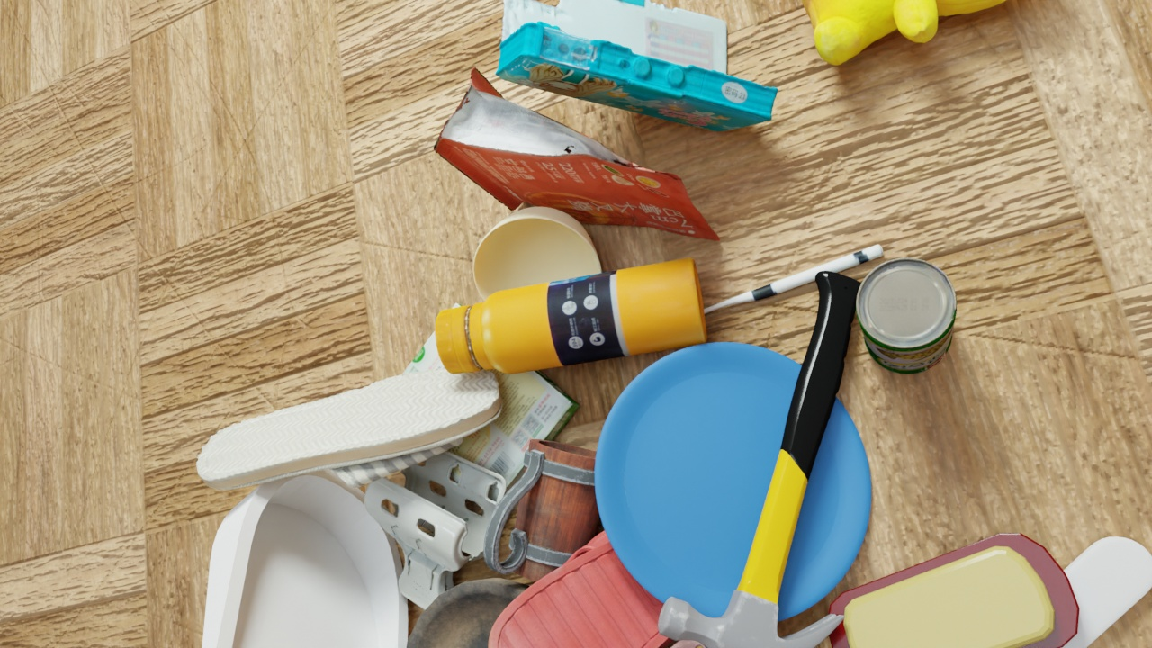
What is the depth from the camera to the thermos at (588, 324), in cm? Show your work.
Edge pixels: (436, 344), (702, 300)
Real span across the line of sight: about 23.9 cm
Span in pixels = sqrt((702 - 436)^2 + (344 - 300)^2) = 270 px
Focal length: about 830 px
Depth = focal length * real span / span in pixels = 830 * 23.9 / 270 = 73.5 cm
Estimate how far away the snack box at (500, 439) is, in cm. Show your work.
Edge pixels: (425, 341), (555, 437)
Real span across the line of sight: about 15.8 cm
Span in pixels = sqrt((555 - 425)^2 + (437 - 341)^2) = 162 px
Depth = focal length * real span / span in pixels = 830 * 15.8 / 162 = 81.0 cm
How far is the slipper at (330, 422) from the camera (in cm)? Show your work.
Edge pixels: (195, 462), (499, 393)
Real span across the line of sight: about 28.2 cm
Span in pixels = sqrt((499 - 195)^2 + (462 - 393)^2) = 312 px
Depth = focal length * real span / span in pixels = 830 * 28.2 / 312 = 75.0 cm
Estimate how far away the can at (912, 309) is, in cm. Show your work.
Edge pixels: (906, 258), (906, 373)
Real span across the line of sight: about 8.7 cm
Span in pixels = 373 - 258 = 115 px
Depth = focal length * real span / span in pixels = 830 * 8.7 / 115 = 62.8 cm
